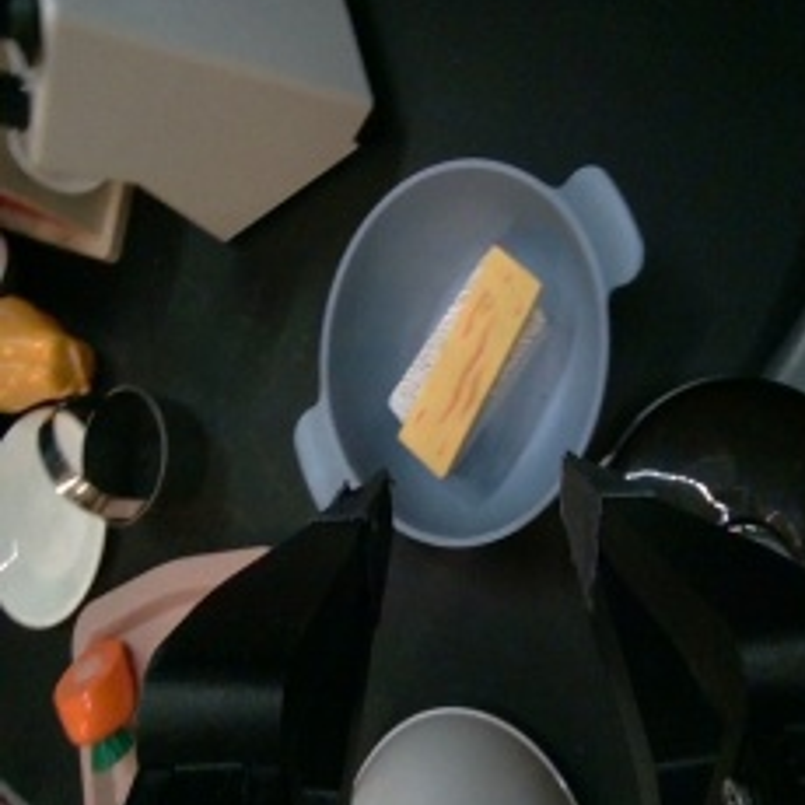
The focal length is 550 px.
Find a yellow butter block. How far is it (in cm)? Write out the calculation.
Location: (474, 358)
Endpoints: (443, 349), (499, 377)
Size in pixels = sqrt((499 - 443)^2 + (377 - 349)^2) = 63 px
Actual size ≈ 2.6 cm
Depth = focal length * actual size / size in pixels = 550 * 2.6 / 63 = 22.7 cm
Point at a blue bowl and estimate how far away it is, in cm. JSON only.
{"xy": [379, 313], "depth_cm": 26.0}
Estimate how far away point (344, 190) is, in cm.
30.1
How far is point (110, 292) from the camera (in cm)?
34.5
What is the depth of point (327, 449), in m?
0.235
